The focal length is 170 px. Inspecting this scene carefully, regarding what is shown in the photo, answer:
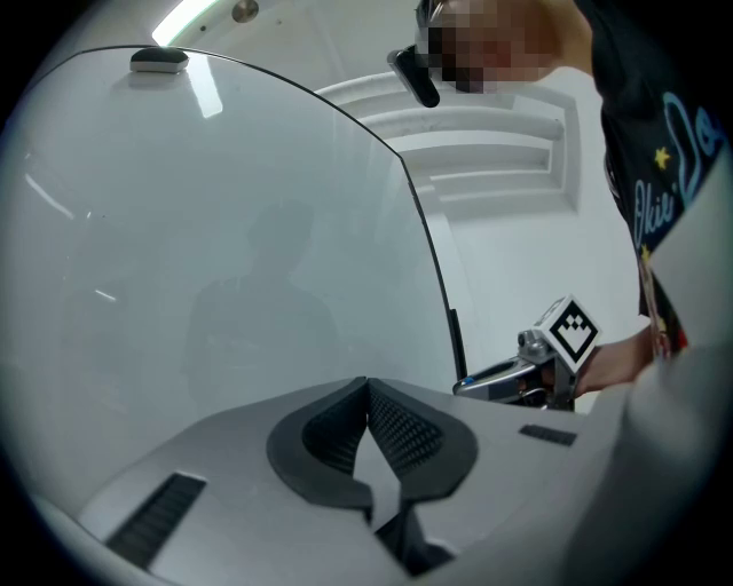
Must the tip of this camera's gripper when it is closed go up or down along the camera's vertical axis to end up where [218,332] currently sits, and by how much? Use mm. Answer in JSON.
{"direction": "up", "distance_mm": 24}

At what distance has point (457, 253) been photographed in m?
0.690

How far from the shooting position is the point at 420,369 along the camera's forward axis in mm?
256

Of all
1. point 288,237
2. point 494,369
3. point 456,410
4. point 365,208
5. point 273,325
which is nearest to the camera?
point 456,410

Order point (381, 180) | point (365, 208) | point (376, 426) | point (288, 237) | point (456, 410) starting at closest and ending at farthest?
point (456, 410), point (376, 426), point (288, 237), point (365, 208), point (381, 180)

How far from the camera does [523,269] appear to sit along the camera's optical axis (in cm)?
63.3

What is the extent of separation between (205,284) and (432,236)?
797 millimetres

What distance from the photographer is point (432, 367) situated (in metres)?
0.278

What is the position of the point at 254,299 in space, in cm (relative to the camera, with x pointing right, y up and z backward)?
(-9.3, -0.5, -13.1)

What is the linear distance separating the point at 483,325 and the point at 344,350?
684 millimetres

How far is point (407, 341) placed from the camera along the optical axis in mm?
251

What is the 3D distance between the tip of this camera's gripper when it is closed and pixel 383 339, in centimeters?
11.0

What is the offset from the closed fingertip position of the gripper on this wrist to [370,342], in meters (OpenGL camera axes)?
(-0.003, -0.007, -0.093)

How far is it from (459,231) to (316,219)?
0.776 meters

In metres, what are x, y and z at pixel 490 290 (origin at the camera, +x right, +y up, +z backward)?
(0.538, 0.012, -0.653)

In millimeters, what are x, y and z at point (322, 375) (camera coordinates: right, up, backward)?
(-41, -78, -151)

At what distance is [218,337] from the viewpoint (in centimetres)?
10.4

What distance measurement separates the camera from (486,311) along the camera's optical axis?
63.7cm

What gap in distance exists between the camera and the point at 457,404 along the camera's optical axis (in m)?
0.064

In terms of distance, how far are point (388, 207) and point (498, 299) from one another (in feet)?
2.083

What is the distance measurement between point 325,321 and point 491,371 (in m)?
0.248

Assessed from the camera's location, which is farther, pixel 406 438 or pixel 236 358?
pixel 236 358

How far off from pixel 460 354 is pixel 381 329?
0.257m

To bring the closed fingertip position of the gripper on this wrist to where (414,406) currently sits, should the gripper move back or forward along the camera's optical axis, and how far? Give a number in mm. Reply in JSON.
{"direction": "back", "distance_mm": 40}

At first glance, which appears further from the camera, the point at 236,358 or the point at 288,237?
the point at 288,237

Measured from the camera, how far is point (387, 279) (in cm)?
26.0

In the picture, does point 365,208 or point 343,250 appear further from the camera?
point 365,208
